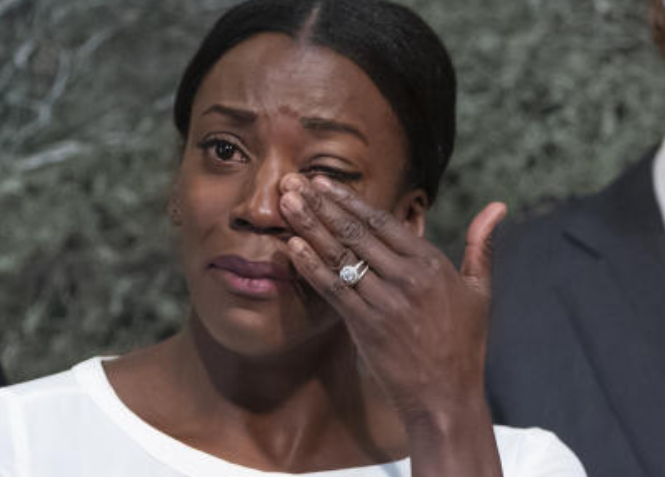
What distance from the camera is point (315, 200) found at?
4432mm

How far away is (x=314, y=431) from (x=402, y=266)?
1.31 ft

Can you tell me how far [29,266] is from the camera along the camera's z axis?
7438mm

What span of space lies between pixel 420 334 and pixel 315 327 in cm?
29

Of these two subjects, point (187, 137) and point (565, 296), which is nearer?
point (187, 137)

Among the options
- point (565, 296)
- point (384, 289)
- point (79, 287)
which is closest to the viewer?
point (384, 289)

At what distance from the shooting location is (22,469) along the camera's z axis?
4.45m

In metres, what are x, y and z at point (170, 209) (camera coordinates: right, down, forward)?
(-0.18, -0.03, 4.76)

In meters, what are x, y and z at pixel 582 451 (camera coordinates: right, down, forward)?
(0.36, 0.30, 5.94)

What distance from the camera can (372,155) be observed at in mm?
4640

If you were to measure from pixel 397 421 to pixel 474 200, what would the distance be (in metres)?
2.57

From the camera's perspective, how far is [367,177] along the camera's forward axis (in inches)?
182

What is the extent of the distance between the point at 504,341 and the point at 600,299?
0.53 ft

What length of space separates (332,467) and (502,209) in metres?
0.35

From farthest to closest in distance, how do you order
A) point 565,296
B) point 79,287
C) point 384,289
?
point 79,287
point 565,296
point 384,289

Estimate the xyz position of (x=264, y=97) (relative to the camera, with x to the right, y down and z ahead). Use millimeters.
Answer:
(-75, -155, 4614)

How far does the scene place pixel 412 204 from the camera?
4.82 m

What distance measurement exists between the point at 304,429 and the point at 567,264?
165 centimetres

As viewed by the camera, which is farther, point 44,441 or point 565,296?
point 565,296

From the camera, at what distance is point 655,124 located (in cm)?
748

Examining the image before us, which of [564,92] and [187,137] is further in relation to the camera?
[564,92]

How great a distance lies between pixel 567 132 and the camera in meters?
7.48

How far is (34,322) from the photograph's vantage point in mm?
7393
